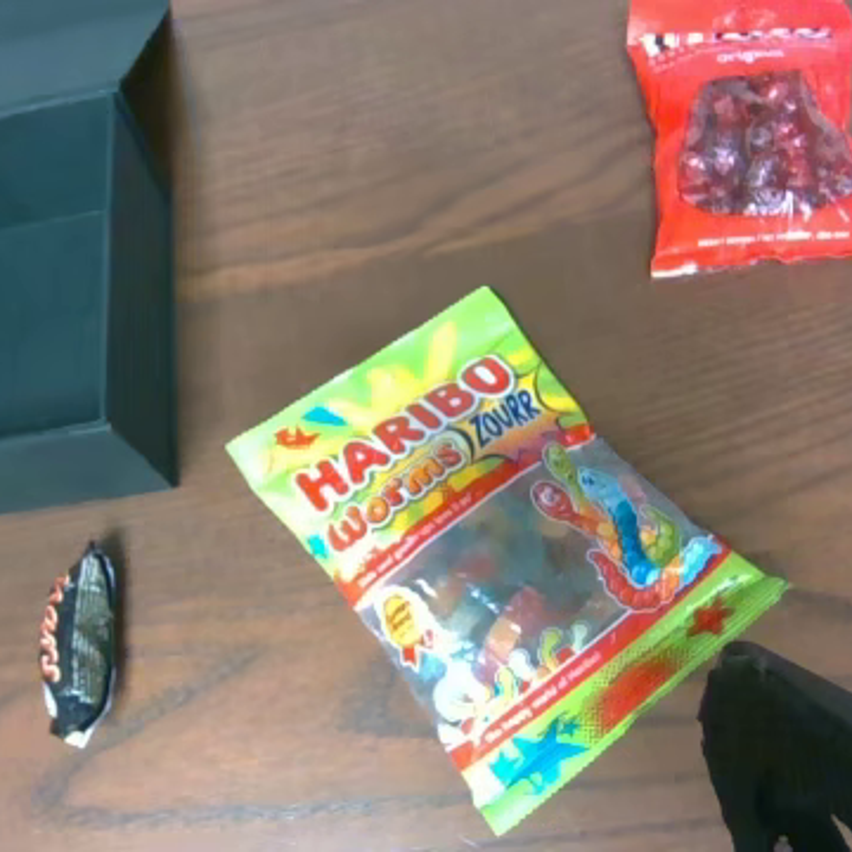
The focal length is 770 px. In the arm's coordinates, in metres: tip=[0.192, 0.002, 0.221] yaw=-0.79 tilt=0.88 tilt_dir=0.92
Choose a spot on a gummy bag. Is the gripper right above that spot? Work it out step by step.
Gummy bag: at (540, 590)
Going straight down, the gripper lands at: (421, 760)
Offset right in the picture ≈ 0.049 m
Offset up in the picture ≈ 0.060 m
Picture right, in the arm's axes = (cos(yaw), sin(yaw)) = (cos(-0.79), sin(-0.79)) = (0.704, -0.710)
Picture up, in the arm's axes = (-sin(yaw), cos(yaw)) = (0.710, 0.704)
Move = offset right * picture right + offset up * picture up = 0.049 * (0.704, -0.710) + 0.060 * (0.710, 0.704) = (0.077, 0.007) m
Target = tip + move = (0.192, 0.002) + (0.077, 0.007) = (0.269, 0.009) m
Distance to move = sqrt(0.077^2 + 0.007^2) = 0.077 m
Lined up (within 0.02 m)? 0.077 >= 0.02, so no
